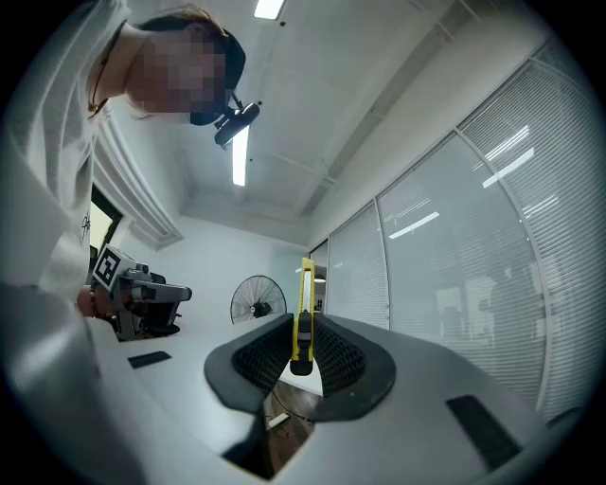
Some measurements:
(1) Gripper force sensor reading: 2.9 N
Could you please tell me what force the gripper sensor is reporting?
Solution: The gripper force sensor is reporting 2.9 N.
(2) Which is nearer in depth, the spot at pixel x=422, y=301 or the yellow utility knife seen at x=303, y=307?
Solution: the yellow utility knife seen at x=303, y=307
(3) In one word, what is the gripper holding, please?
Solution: Cutter
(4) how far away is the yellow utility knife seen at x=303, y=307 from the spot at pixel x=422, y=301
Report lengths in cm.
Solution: 119 centimetres
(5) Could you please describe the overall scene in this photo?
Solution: This is a wide-angle indoor view of a room with pale walls, ceiling lights and glass partitions with blinds on the right. A person wearing a dark cap and a light top leans in on the left, near a device with a black-and-white square marker. In the foreground, dark gripper fingers hold a yellow cutter upright, and a round fan stands in the background.
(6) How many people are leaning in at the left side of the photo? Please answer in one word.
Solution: One
